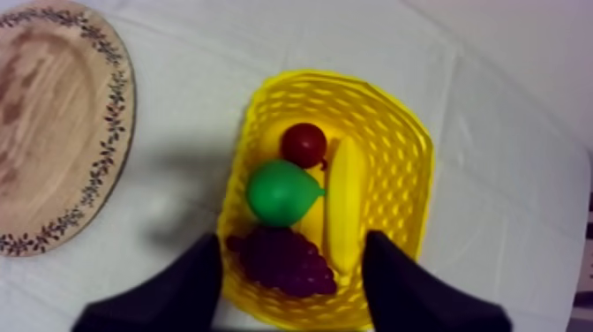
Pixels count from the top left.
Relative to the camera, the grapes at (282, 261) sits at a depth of 12in.
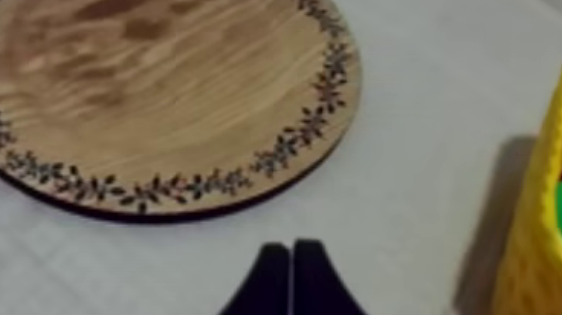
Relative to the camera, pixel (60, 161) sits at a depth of 13in.
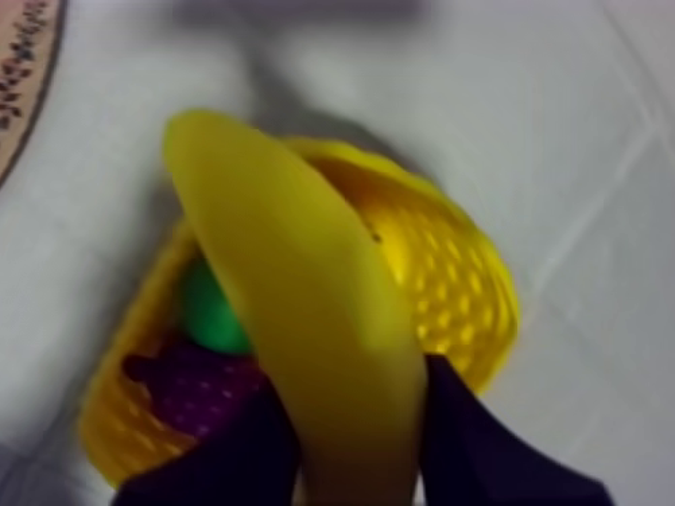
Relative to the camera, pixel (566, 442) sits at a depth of 17in.
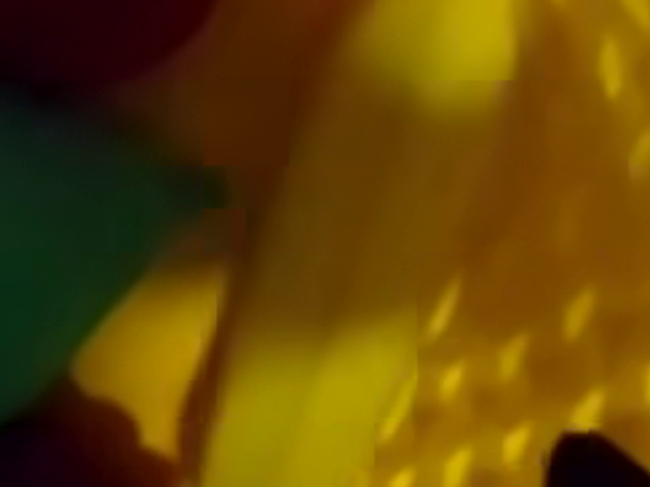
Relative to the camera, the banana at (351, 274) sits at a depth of 7in.
